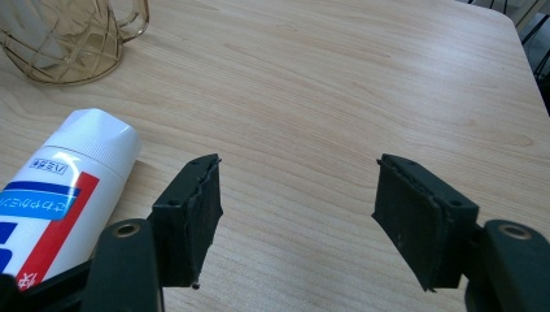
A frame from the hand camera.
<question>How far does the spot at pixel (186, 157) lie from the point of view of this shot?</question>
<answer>17.1 cm from the camera.</answer>
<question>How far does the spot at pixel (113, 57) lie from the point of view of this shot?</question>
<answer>20.8 cm from the camera.</answer>
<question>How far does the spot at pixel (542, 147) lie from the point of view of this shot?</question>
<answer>20.8 cm from the camera.</answer>
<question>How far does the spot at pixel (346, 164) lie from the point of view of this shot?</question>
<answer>18.0 cm from the camera.</answer>
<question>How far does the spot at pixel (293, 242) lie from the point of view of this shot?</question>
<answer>14.5 cm from the camera.</answer>
